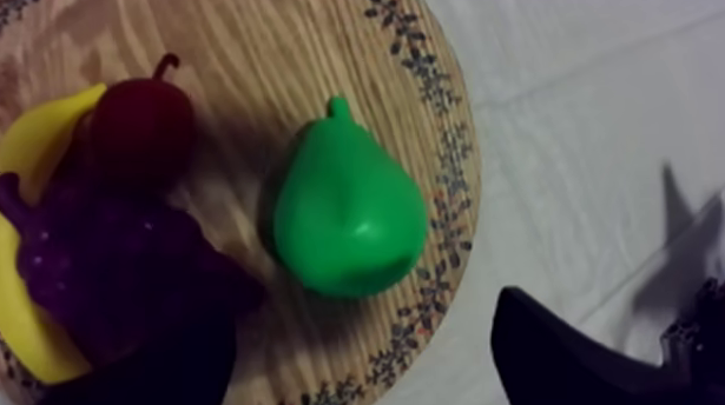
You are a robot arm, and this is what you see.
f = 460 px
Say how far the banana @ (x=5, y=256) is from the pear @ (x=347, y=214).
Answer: They're about 15.8 centimetres apart.
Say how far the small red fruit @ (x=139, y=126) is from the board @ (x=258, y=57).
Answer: They're about 8.4 centimetres apart.
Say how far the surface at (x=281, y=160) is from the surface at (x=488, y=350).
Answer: They're about 17.8 centimetres apart.
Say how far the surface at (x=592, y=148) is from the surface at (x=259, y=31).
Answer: They're about 24.4 centimetres apart.
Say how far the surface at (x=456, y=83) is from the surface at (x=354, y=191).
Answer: They're about 11.0 centimetres apart.
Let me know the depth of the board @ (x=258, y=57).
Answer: 23.0 centimetres from the camera.
